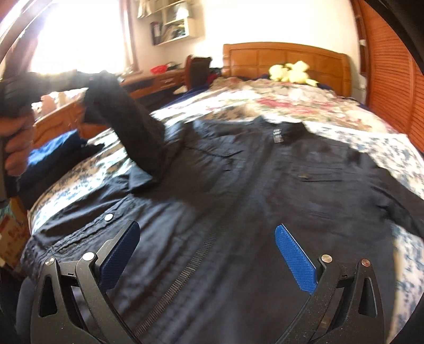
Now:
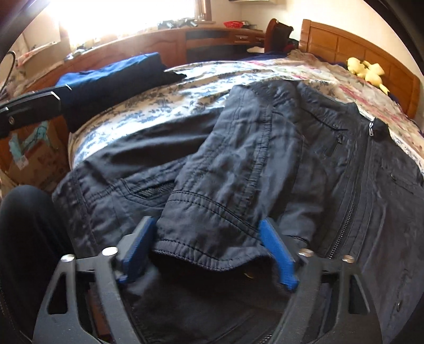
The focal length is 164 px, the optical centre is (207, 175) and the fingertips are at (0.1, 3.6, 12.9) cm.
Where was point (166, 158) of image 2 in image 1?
[75, 228]
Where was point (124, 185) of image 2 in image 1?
[52, 248]
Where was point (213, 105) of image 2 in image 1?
[118, 172]
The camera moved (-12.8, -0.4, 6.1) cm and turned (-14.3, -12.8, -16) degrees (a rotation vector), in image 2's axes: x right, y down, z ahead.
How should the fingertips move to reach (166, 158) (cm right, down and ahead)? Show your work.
Same point in image 1: (75, 228)
Lens distortion: too large to triangulate
Depth ≈ 17.4 cm
Right of the camera = (x - centre x) · depth / focal length = (166 - 207) · 17.4 / 164 = -4.3 cm
Down from the camera = (y - centre y) · depth / focal length = (158 - 175) · 17.4 / 164 = -1.8 cm
Offset = (right, down, depth) - fingertips = (-4.3, -1.8, 17.4) - (0.1, 3.6, 12.9) = (-4.4, -5.4, 4.5) cm
Would closing now pinch that exact spot? no
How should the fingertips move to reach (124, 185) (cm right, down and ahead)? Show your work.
Same point in image 1: (52, 248)
Lens distortion: too large to triangulate
Depth ≈ 14.2 cm
Right of the camera ≈ -8.0 cm
Down from the camera ≈ 0.9 cm
Offset = (right, down, depth) - fingertips = (-8.0, 0.9, 14.2) - (0.1, 3.6, 12.9) = (-8.1, -2.7, 1.3) cm
Would closing now pinch that exact spot? no
